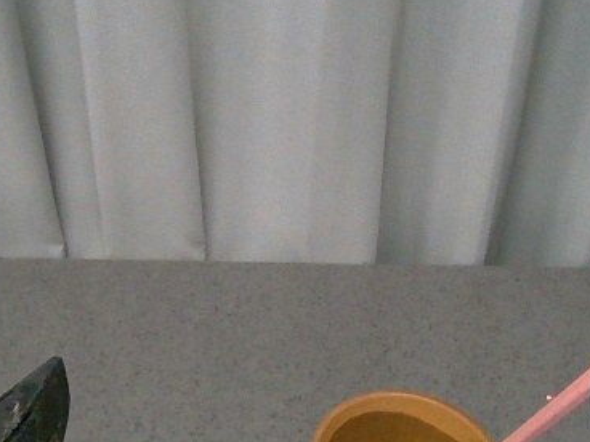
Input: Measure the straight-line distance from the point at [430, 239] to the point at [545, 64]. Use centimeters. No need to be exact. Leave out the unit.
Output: 20
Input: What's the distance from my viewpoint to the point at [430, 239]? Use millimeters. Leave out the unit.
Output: 656
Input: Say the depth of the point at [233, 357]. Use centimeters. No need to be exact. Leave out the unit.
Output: 51
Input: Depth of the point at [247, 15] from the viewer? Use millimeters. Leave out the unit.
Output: 533
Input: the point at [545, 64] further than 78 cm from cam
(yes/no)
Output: no
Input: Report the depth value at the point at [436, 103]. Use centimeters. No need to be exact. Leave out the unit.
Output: 59
